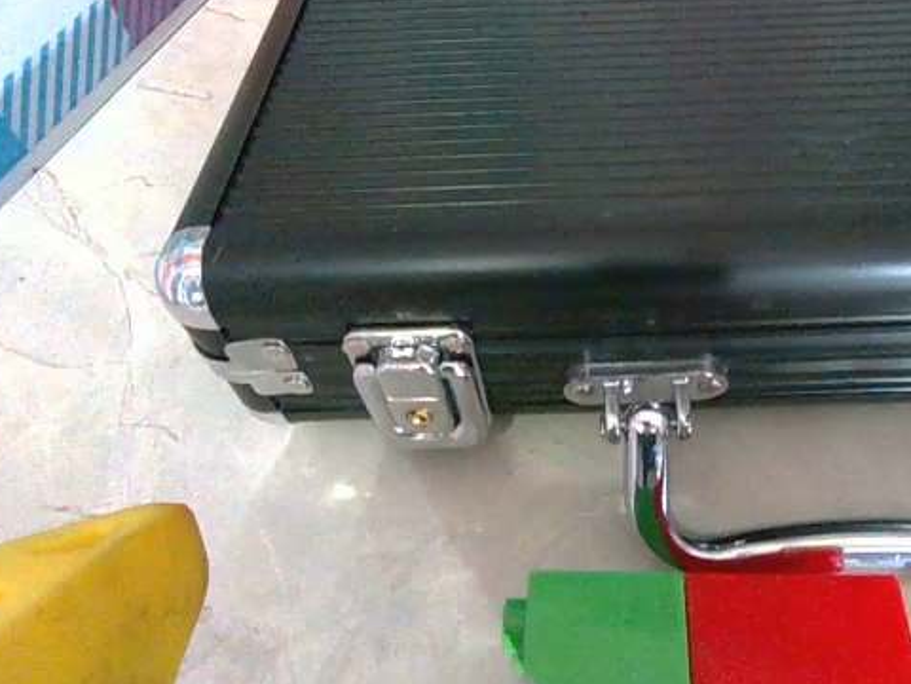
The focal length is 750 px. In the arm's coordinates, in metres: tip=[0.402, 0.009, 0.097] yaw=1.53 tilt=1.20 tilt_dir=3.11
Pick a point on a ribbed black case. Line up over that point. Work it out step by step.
Ribbed black case: at (731, 92)
Where the gripper would land: (581, 657)
Error right in the picture ≈ 0.037 m
Error up in the picture ≈ 0.109 m
Picture right, in the arm's axes = (cos(yaw), sin(yaw)) = (cos(1.53), sin(1.53)) = (0.041, 0.999)
Picture up, in the arm's axes = (-sin(yaw), cos(yaw)) = (-0.999, 0.041)
Move = error right × picture right + error up × picture up = 0.037 × (0.041, 0.999) + 0.109 × (-0.999, 0.041) = (-0.107, 0.041) m
Target = tip + move = (0.402, 0.009) + (-0.107, 0.041) = (0.295, 0.050) m
Length of the move = √((-0.107)² + 0.041²) = 0.115 m
Already lined up (within 0.02 m)? 0.115 ≥ 0.02, so no
